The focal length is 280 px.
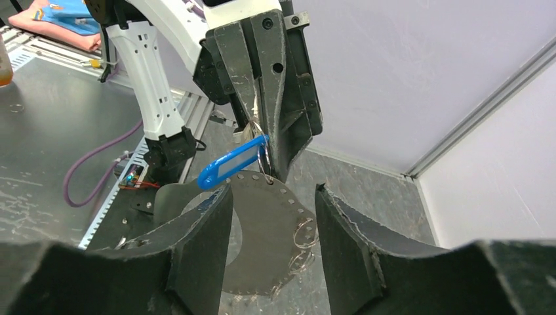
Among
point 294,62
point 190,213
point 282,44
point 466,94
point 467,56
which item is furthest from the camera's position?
point 466,94

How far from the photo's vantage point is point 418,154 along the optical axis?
0.946 meters

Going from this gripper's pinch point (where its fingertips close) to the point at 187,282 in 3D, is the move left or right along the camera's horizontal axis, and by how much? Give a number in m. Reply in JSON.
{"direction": "left", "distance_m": 0.021}

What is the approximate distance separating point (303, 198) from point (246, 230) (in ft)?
1.915

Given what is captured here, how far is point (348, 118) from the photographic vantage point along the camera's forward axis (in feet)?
2.838

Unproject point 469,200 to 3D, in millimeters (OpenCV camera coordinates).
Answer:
(526, 115, 768)

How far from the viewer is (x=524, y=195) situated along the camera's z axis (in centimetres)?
63.9

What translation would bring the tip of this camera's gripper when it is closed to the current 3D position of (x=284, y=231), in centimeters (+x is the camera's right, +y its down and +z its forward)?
(0.6, 2.6, 1.9)

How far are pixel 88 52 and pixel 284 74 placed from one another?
85.4 centimetres

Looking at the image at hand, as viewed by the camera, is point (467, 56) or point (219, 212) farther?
point (467, 56)

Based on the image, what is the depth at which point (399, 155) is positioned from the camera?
958 mm

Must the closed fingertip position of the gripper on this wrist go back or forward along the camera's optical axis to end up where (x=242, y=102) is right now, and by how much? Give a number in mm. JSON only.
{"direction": "forward", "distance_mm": 42}

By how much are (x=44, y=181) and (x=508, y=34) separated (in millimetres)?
1039

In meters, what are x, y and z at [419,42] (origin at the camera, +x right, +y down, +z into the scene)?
(0.344, -0.280, 0.678)

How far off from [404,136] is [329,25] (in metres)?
0.431

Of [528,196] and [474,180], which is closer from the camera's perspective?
[528,196]

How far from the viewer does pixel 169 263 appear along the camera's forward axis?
0.202 ft

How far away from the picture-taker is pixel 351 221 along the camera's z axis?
3.69 inches

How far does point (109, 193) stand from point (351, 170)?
2.111ft

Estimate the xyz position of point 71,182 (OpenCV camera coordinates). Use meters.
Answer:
(-0.409, 0.048, 0.559)

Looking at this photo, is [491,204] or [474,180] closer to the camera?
[491,204]

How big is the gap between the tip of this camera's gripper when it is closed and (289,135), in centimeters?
7.8

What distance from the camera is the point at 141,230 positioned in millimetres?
544

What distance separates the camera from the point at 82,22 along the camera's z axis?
819mm

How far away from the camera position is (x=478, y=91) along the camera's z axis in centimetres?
75.6

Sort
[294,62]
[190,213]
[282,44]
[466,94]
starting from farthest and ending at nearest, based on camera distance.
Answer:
1. [466,94]
2. [294,62]
3. [282,44]
4. [190,213]

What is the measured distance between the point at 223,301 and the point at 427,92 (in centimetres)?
72.4
